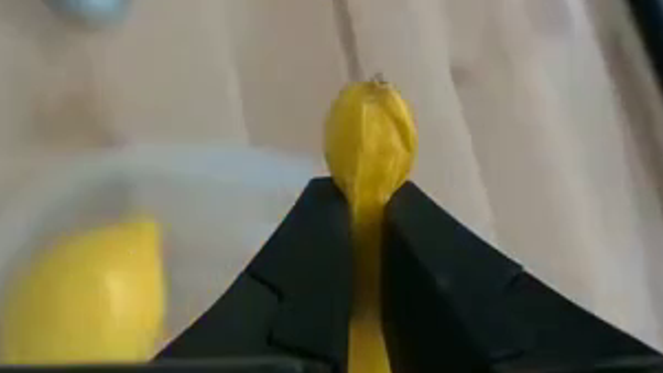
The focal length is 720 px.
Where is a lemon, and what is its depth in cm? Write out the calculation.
Position in the image: (82, 307)
Edges: (9, 289), (166, 289)
Apparent size = 166 − 9 = 157 px
Real size ≈ 4.2 cm
Depth = focal length × real size / apparent size = 720 × 4.2 / 157 = 19.3 cm
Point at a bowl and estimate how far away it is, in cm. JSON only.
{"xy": [161, 179], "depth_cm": 25.2}
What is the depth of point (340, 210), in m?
0.093
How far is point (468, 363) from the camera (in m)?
0.066
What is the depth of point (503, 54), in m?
0.303
